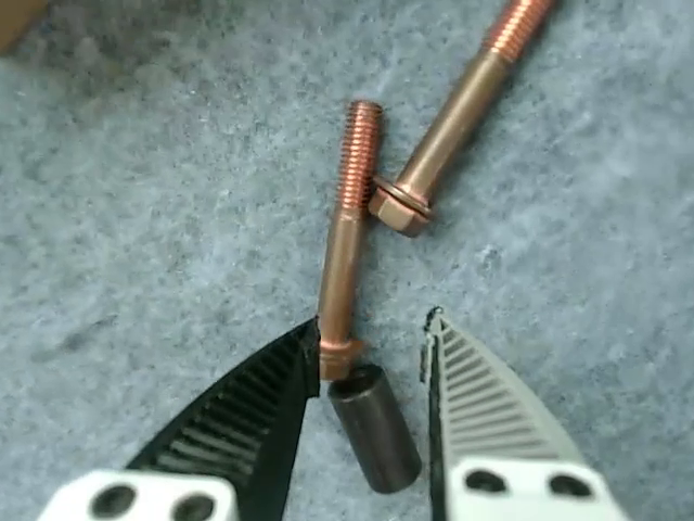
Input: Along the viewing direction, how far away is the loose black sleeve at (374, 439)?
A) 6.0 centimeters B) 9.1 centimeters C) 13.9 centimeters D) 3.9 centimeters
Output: C
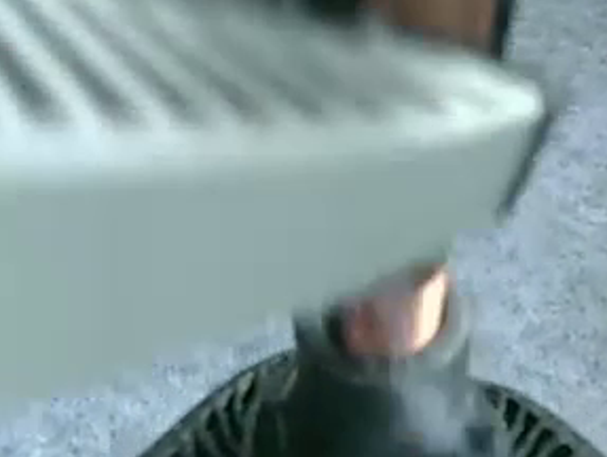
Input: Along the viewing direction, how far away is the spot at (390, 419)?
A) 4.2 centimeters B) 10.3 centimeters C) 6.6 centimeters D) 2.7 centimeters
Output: B
